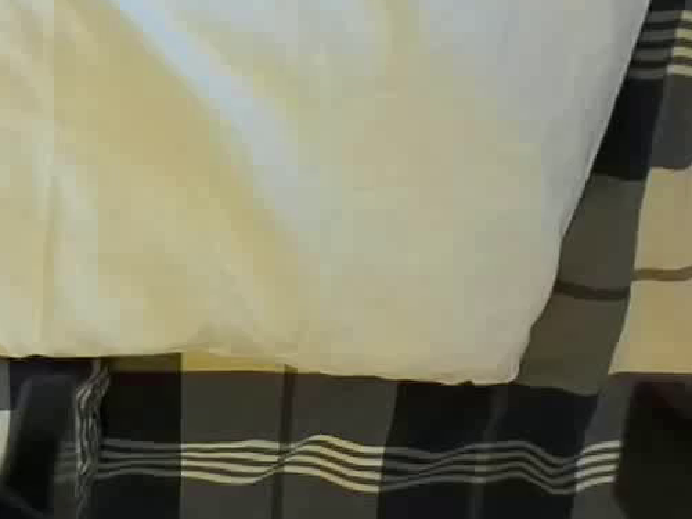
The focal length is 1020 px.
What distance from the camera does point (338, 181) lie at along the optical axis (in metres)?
0.592

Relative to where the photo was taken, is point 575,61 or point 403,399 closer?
point 575,61

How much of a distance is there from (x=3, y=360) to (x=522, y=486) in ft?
1.338

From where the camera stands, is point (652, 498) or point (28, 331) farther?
point (28, 331)

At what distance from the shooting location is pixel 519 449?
0.788 meters

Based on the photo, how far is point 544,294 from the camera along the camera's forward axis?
68.4cm

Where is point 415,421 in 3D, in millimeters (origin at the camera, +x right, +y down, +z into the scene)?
(50, 121, 773)

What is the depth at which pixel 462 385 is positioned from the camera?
29.93 inches

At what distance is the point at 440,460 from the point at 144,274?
12.04 inches

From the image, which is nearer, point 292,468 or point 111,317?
point 111,317

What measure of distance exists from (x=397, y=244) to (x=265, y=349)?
10.9cm

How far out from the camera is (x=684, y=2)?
661mm

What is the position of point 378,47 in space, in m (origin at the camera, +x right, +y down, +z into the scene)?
(0.015, -0.113, 0.562)

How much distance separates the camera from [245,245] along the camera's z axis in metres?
0.601

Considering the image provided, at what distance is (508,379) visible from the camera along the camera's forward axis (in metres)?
0.731

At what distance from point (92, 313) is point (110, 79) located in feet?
0.476

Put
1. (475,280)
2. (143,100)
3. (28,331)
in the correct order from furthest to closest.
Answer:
(475,280), (28,331), (143,100)

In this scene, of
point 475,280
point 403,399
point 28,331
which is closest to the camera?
point 28,331

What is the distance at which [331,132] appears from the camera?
57.7 cm

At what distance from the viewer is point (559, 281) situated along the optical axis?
72.6 centimetres

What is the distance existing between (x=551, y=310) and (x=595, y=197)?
0.274 feet

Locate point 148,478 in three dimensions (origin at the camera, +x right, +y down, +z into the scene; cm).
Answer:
(-15.3, 17.1, 77.5)

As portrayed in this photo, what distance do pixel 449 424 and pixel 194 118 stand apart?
337mm
